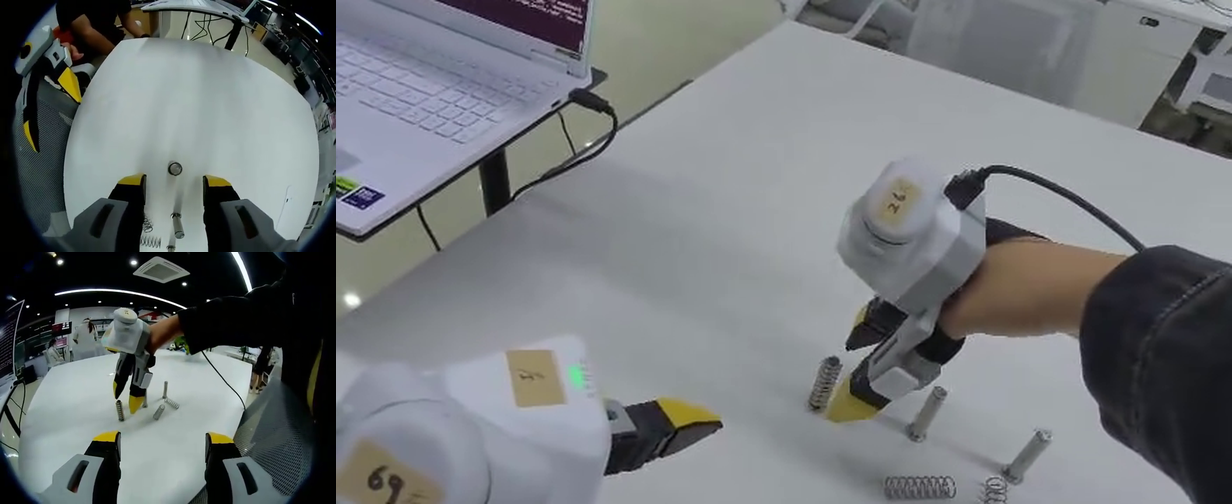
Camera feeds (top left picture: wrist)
(1) Would you say the spot at (152,140) sits under 11 inches away from the camera?
Solution: Yes
(2) What's the depth of the spot at (216,98) in this frame?
Solution: 8.2 inches
(3) does the camera sit more than 5 inches from the spot at (98,78)
Solution: Yes
(4) which one is more distant the spot at (214,173) or the spot at (259,128)
Solution: The spot at (259,128)
